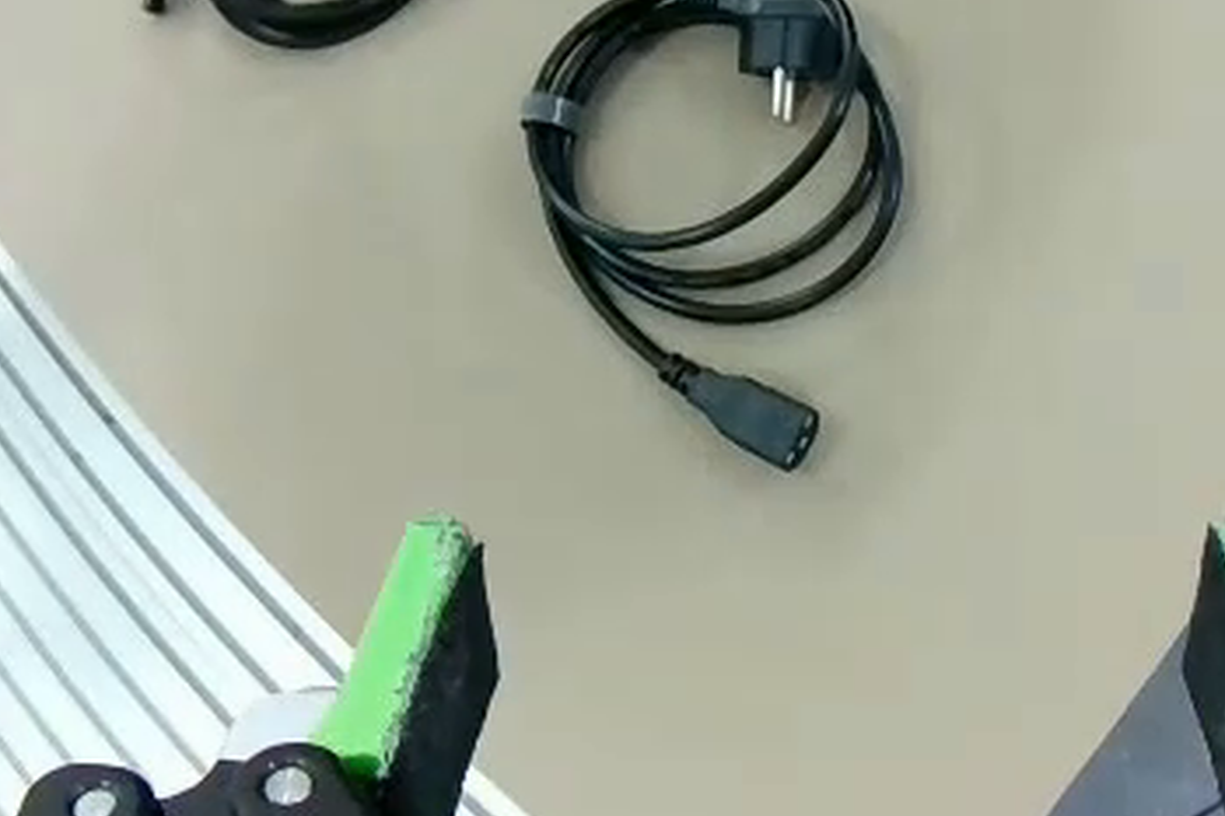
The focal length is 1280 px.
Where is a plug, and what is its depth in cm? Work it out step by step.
Location: (785, 33)
Endpoints: (739, 61), (836, 49)
Size in pixels = √((836 - 739)² + (61 - 49)²) = 98 px
Real size ≈ 3.8 cm
Distance = focal length × real size / size in pixels = 1280 × 3.8 / 98 = 49.6 cm
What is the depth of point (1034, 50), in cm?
49.0
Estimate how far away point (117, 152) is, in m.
0.51
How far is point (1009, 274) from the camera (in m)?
0.46
